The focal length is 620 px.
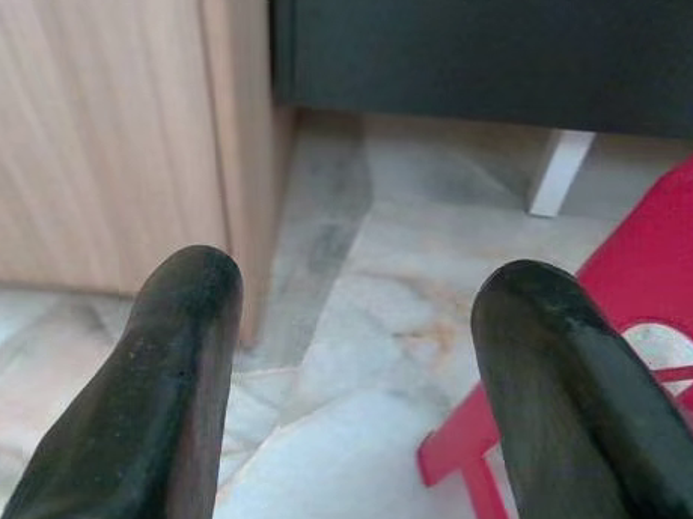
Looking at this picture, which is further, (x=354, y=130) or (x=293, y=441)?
(x=354, y=130)

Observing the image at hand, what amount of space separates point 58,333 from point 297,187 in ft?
1.232

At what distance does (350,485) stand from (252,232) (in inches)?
10.71

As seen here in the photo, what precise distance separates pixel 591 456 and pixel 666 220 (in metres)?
0.264

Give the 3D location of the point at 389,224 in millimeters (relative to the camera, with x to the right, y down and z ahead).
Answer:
(58, -47, 853)

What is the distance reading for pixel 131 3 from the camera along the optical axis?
374mm

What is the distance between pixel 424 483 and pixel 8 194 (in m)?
0.480

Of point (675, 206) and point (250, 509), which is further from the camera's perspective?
point (250, 509)

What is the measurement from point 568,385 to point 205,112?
405 millimetres

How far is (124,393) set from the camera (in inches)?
2.44

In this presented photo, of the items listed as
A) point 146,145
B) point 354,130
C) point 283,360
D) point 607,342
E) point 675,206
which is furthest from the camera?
point 354,130

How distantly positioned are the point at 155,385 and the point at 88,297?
2.387 ft

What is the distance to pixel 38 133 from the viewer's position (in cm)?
46.1

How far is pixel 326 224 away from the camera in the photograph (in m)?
0.843

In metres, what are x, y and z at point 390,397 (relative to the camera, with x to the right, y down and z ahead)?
(0.048, 0.154, 0.684)

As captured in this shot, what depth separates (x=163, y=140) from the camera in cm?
46.0

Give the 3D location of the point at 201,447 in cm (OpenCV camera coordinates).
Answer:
(-1.7, 2.2, 7.1)

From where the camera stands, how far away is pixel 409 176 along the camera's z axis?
3.015 ft

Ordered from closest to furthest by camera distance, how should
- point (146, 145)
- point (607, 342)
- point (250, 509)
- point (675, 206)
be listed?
1. point (607, 342)
2. point (675, 206)
3. point (146, 145)
4. point (250, 509)

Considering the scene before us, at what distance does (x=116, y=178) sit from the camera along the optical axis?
496 mm

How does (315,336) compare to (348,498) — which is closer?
(348,498)

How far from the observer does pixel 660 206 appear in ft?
0.988

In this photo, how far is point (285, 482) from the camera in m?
0.613
